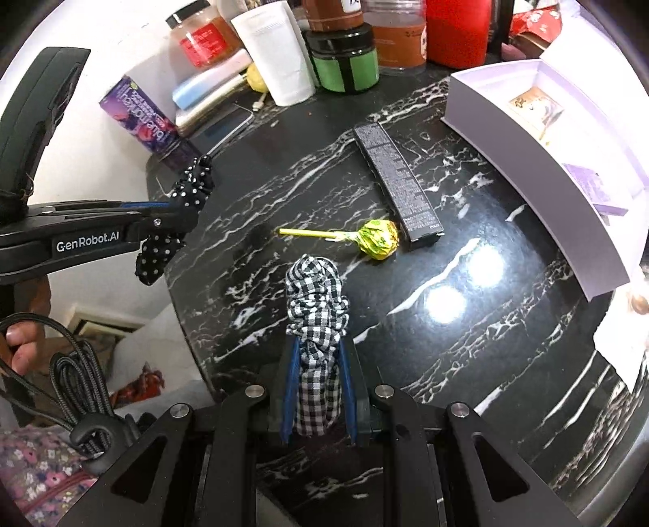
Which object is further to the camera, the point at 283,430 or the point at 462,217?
the point at 462,217

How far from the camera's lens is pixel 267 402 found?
7.5cm

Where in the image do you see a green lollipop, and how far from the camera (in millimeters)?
(379, 239), 152 millimeters

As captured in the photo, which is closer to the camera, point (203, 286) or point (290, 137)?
point (203, 286)

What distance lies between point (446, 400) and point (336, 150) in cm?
22.0

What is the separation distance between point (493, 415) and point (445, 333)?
0.075m

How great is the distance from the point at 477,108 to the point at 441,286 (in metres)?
0.153

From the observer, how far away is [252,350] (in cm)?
17.7

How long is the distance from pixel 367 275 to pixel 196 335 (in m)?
0.150

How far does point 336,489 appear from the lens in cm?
13.3

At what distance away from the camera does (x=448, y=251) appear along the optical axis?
161 millimetres

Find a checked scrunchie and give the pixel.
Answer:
(316, 292)

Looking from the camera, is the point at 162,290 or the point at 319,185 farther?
the point at 162,290

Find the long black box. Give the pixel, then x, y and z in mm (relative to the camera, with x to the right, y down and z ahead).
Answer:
(396, 183), at (55, -67, 164)

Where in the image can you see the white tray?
(540,162)

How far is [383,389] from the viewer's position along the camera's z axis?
0.256 feet

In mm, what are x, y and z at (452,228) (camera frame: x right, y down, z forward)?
(99, -36, 165)

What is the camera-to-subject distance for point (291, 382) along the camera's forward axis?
84 mm

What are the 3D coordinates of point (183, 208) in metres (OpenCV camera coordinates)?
(-0.090, -0.046, 0.145)

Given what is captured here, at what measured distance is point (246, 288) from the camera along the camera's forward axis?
0.191 m

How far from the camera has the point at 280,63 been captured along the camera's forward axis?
18.5 cm
